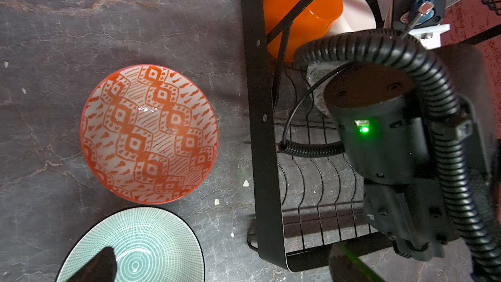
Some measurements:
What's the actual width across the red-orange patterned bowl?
Approximately 4.6 inches.

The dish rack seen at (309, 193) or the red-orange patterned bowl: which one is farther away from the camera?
I'd go with the dish rack.

